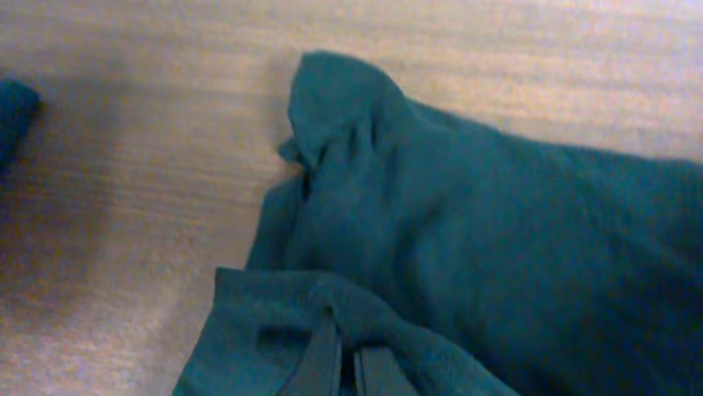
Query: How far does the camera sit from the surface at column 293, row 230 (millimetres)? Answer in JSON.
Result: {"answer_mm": 211}
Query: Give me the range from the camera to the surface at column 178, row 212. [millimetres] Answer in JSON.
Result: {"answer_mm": 221}
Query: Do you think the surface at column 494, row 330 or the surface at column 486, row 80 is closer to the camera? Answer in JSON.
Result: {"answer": "surface at column 494, row 330"}
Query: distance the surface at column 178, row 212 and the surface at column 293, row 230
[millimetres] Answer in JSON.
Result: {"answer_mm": 75}
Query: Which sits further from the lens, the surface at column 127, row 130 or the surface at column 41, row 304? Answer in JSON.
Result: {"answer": "surface at column 127, row 130"}
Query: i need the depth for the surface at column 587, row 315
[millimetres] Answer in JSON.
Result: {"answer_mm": 197}
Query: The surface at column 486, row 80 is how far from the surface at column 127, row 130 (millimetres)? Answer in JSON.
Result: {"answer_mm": 261}
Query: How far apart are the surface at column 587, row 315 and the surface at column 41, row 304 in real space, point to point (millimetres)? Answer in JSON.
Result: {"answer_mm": 305}
